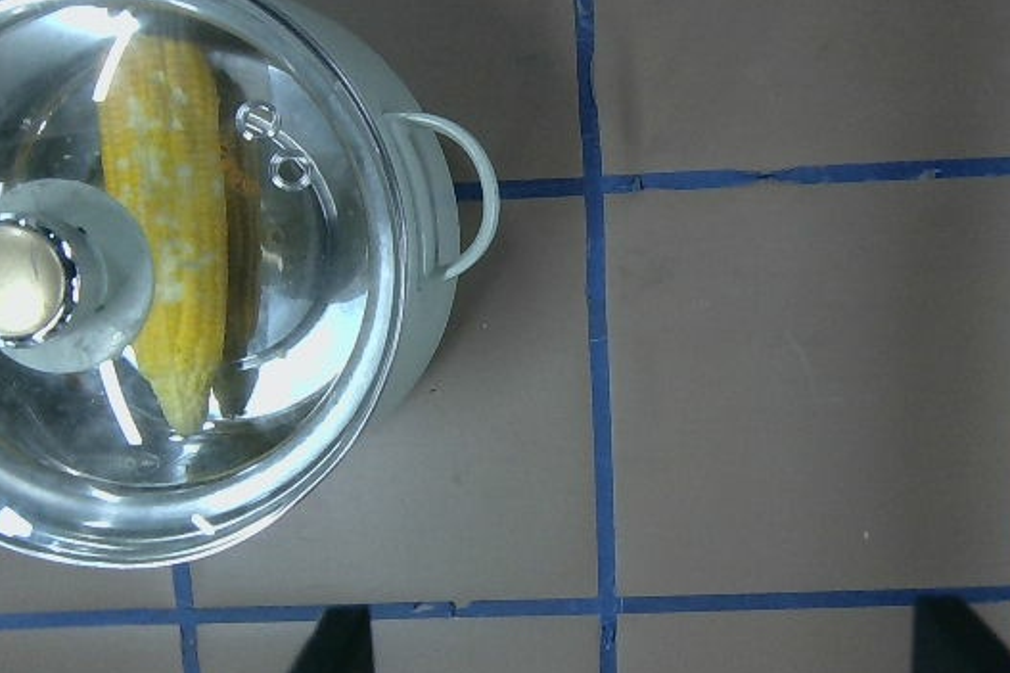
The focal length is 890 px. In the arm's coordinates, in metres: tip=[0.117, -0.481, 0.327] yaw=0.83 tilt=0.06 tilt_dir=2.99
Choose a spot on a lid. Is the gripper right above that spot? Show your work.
Lid: at (298, 367)
Spot straight below the gripper: (615, 367)
Offset right in the image ≈ -0.157 m
Offset up in the image ≈ 0.011 m
Image right, in the arm's axes = (cos(yaw), sin(yaw)) = (cos(0.83), sin(0.83)) = (0.675, 0.738)
Image up, in the arm's axes = (-sin(yaw), cos(yaw)) = (-0.738, 0.675)
Move = offset right × image right + offset up × image up = -0.157 × (0.675, 0.738) + 0.011 × (-0.738, 0.675) = (-0.114, -0.108) m
New position = tip + move = (0.117, -0.481) + (-0.114, -0.108) = (0.003, -0.589) m
Length of the move = √((-0.114)² + (-0.108)²) = 0.157 m
Lined up (within 0.02 m)? 0.157 ≥ 0.02, so no
